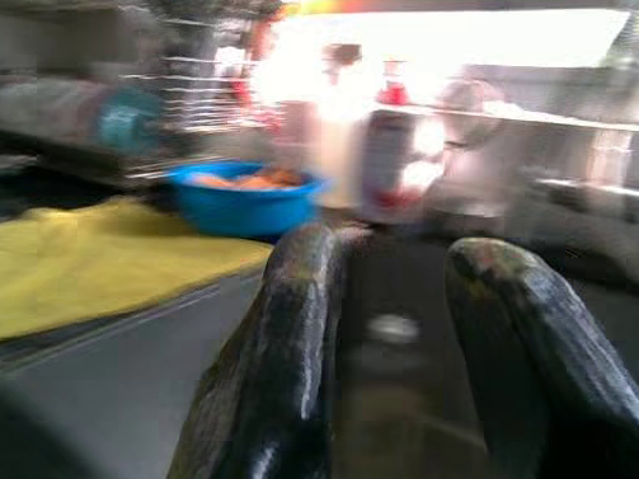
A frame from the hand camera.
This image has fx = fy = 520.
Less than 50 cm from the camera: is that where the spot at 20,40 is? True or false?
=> False.
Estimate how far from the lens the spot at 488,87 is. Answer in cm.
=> 55 cm.
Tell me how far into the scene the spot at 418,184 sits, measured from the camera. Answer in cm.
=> 59 cm.
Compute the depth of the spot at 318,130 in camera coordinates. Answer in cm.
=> 63 cm.
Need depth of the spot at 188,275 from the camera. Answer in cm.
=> 46 cm.
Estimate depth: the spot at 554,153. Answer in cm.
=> 50 cm.
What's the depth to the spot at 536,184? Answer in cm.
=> 51 cm.
